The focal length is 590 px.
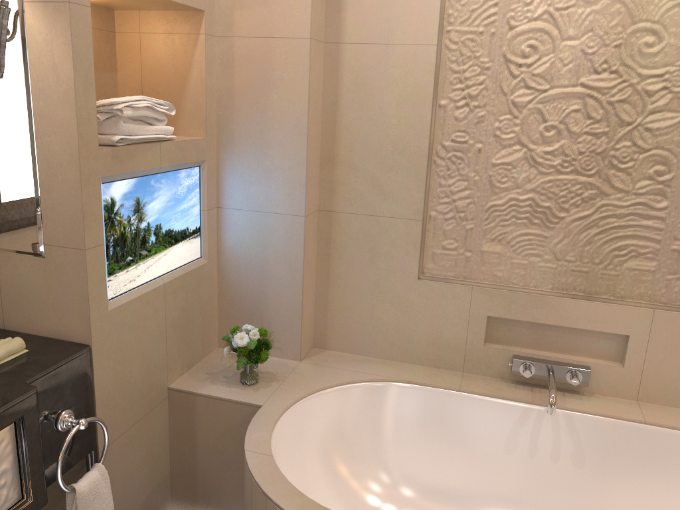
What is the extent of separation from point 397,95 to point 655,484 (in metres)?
1.64

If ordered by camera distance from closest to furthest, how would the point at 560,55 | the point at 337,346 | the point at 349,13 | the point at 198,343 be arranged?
1. the point at 560,55
2. the point at 349,13
3. the point at 198,343
4. the point at 337,346

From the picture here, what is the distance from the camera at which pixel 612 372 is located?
2.20 meters

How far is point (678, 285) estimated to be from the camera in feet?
6.85

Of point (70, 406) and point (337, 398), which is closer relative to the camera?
point (70, 406)

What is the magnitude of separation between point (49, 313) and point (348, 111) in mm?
1256

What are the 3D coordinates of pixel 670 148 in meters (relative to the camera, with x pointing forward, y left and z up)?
(2.00, -1.12, 0.36)

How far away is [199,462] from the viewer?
7.14 ft

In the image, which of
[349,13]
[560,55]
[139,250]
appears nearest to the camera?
[139,250]

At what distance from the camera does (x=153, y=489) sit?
83.6 inches

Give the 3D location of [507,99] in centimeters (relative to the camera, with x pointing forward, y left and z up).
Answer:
(211, -60, 55)

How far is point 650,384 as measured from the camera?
217 centimetres

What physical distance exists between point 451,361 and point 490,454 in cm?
38

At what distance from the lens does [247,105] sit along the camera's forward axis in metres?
2.20

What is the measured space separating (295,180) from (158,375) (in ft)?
2.82

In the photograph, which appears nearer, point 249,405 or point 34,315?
point 34,315

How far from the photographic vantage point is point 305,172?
7.22 feet

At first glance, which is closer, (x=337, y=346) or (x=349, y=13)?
(x=349, y=13)

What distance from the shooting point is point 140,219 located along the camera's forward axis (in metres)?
1.89

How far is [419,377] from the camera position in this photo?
230 cm

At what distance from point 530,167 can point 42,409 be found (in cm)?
174

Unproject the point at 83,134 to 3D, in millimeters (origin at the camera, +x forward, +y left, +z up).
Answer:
(1571, 685, 322)

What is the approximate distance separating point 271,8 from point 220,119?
45 cm
